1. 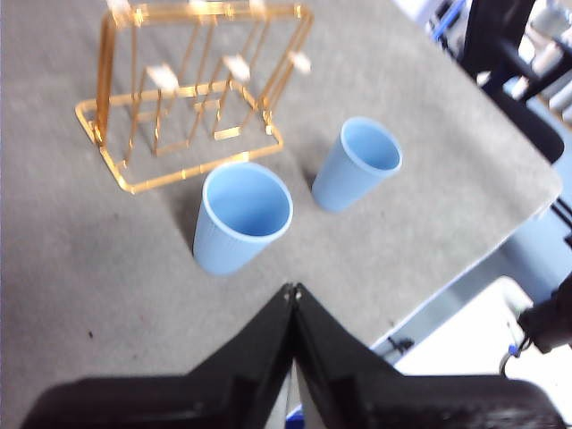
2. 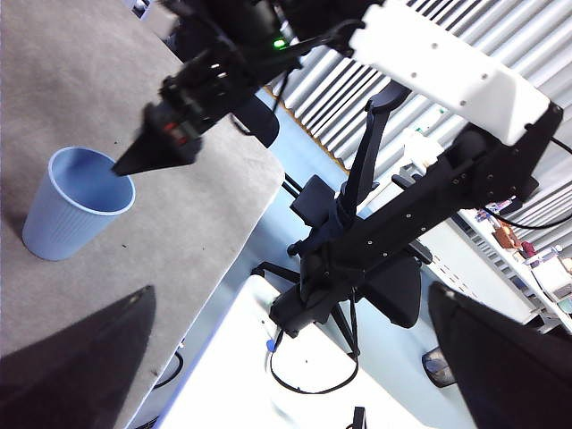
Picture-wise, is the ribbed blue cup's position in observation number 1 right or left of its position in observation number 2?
right
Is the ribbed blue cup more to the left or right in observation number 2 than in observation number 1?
left
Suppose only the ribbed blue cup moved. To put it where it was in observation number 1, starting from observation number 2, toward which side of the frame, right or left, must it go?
right
